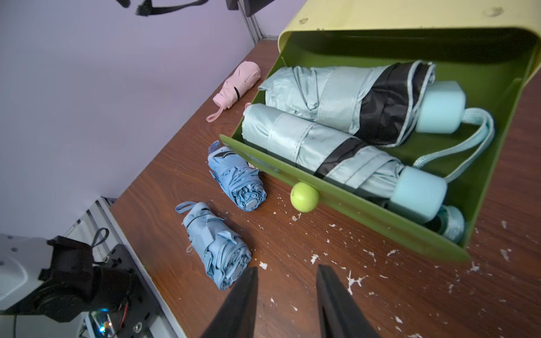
**Question:** Find: distance between gripper tips and the round green knob. A rough figure will do. Spell it out.
**Answer:** seven centimetres

